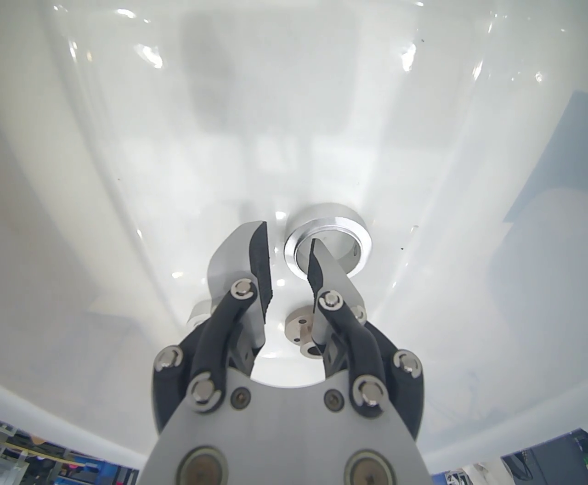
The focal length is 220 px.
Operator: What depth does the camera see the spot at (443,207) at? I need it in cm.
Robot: 11.8 cm
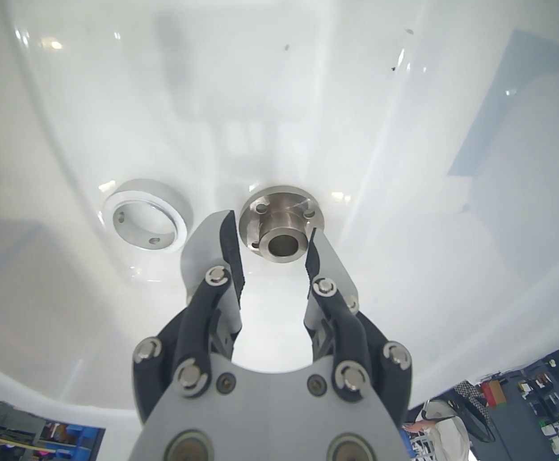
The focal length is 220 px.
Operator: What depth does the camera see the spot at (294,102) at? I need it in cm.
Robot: 10.2 cm
